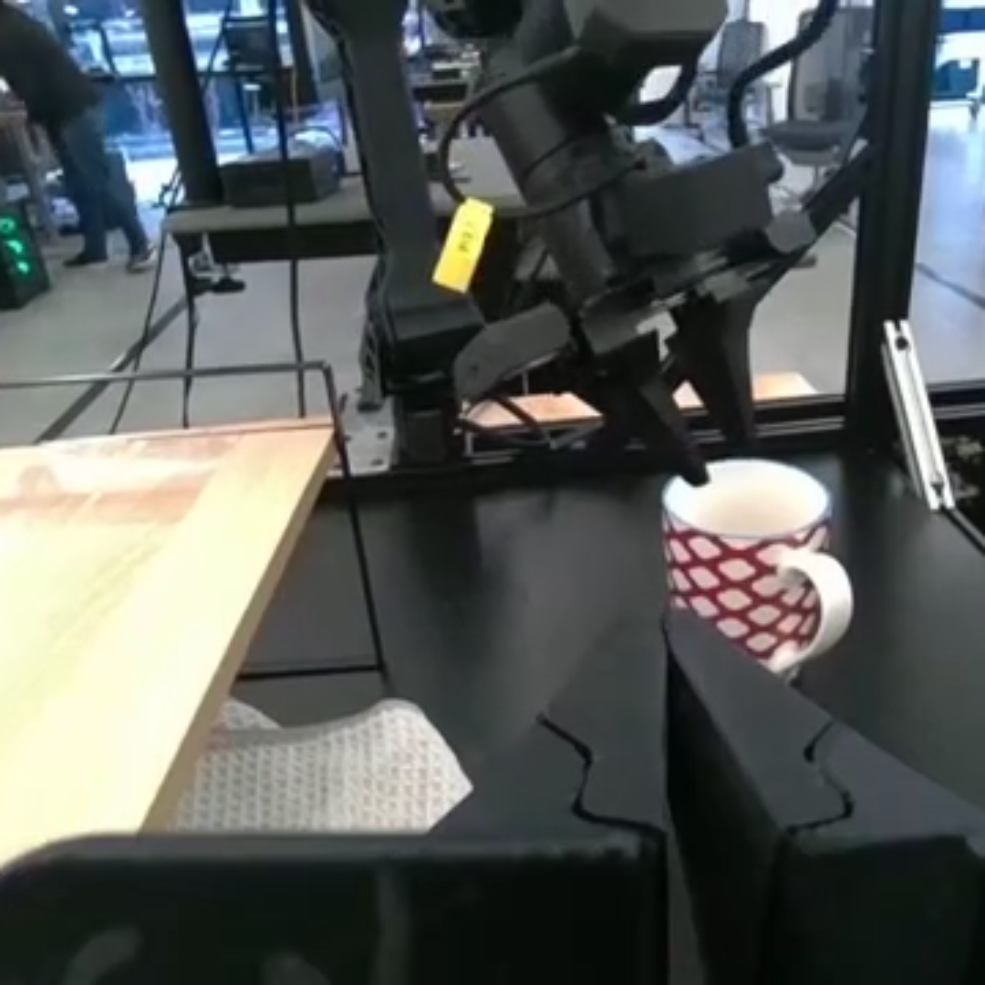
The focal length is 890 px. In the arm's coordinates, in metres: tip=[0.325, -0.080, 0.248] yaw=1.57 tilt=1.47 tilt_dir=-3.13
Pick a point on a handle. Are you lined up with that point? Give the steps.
Handle: at (811, 565)
Where the gripper would land if lowered straight down: below the picture
Gap right in the picture ≈ 0.088 m
Gap up in the picture ≈ 0.265 m
Picture right, in the arm's axes = (cos(yaw), sin(yaw)) = (cos(1.57), sin(1.57)) = (0.001, 1.000)
Picture up, in the arm's axes = (-sin(yaw), cos(yaw)) = (-1.000, 0.001)
Move = gap right × picture right + gap up × picture up = 0.088 × (0.001, 1.000) + 0.265 × (-1.000, 0.001) = (-0.265, 0.088) m
New position = tip + move = (0.325, -0.080) + (-0.265, 0.088) = (0.060, 0.008) m
Distance to move = √((-0.265)² + 0.088²) = 0.279 m
Lined up (within 0.02 m)? 0.279 ≥ 0.02, so no
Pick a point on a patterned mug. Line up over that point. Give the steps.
Patterned mug: at (756, 578)
Where the gripper would land if lowered straight down: below the picture
Gap right in the picture ≈ 0.065 m
Gap up in the picture ≈ 0.274 m
Picture right, in the arm's axes = (cos(yaw), sin(yaw)) = (cos(1.57), sin(1.57)) = (0.001, 1.000)
Picture up, in the arm's axes = (-sin(yaw), cos(yaw)) = (-1.000, 0.001)
Move = gap right × picture right + gap up × picture up = 0.065 × (0.001, 1.000) + 0.274 × (-1.000, 0.001) = (-0.274, 0.065) m
New position = tip + move = (0.325, -0.080) + (-0.274, 0.065) = (0.051, -0.015) m
Distance to move = √((-0.274)² + 0.065²) = 0.282 m
Lined up before the move (within 0.02 m)? 0.282 ≥ 0.02, so no
